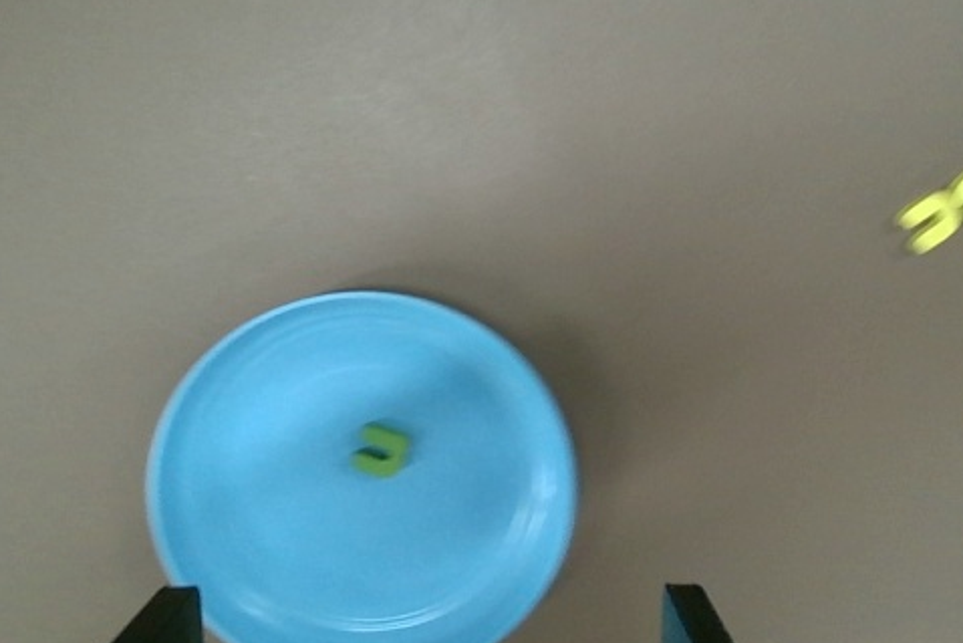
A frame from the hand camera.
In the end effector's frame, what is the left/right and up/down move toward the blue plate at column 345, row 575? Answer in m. Left: 0.059m, then down: 0.091m.
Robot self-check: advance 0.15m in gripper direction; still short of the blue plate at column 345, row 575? Yes.
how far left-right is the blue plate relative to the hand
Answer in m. Left: 0.059m.
